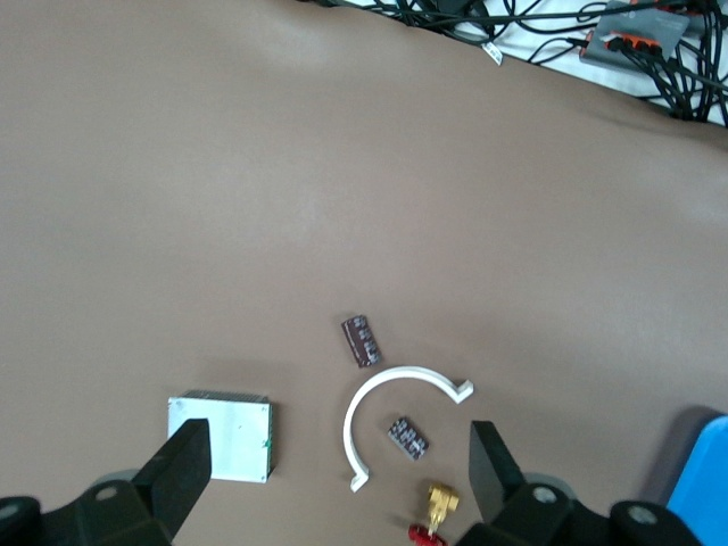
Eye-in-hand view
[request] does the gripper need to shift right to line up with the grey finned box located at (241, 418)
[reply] No.
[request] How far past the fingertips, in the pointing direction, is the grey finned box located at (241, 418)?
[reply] 36.9 centimeters.
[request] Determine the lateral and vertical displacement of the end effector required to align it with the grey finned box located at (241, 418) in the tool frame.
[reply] Left: 14.6 centimeters, then down: 14.4 centimeters.
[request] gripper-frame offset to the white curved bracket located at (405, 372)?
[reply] Right: 5.7 centimeters, then down: 9.0 centimeters, then forward: 38.1 centimeters.
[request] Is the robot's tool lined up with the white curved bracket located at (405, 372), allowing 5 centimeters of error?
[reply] No.
